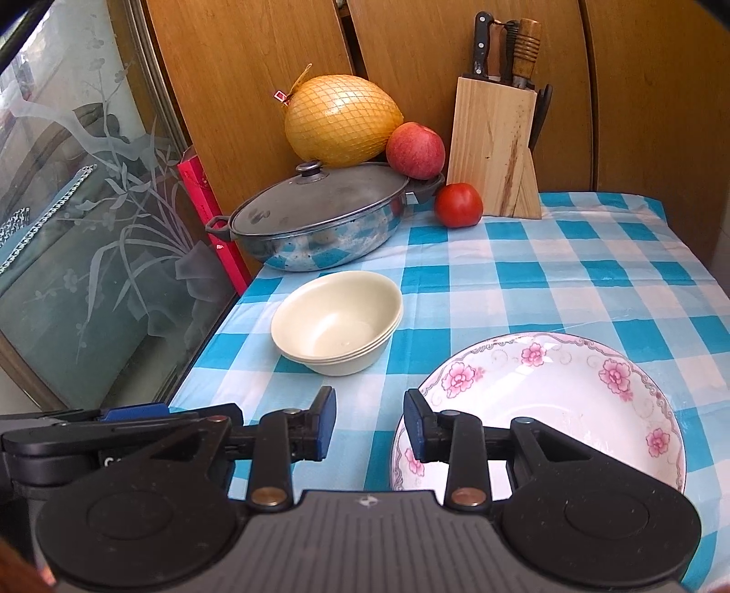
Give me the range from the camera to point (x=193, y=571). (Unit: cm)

The depth of point (x=193, y=571) is 3.4 cm.

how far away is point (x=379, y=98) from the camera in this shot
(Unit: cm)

Relative to the camera, point (x=379, y=98) sits at a depth of 39.8 cm.

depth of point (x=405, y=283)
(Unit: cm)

The estimated depth of point (x=405, y=283) from the camera is 39.1 cm.

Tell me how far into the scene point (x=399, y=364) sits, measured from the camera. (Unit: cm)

The distance from the camera to point (x=399, y=364) comes out to 29.9 cm.

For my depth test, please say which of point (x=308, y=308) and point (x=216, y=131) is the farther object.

Of point (x=308, y=308) and point (x=216, y=131), the one sitting further away is point (x=216, y=131).

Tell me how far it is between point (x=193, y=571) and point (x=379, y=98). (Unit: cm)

The distance of point (x=193, y=571) from point (x=379, y=98) is about 49.8 cm.

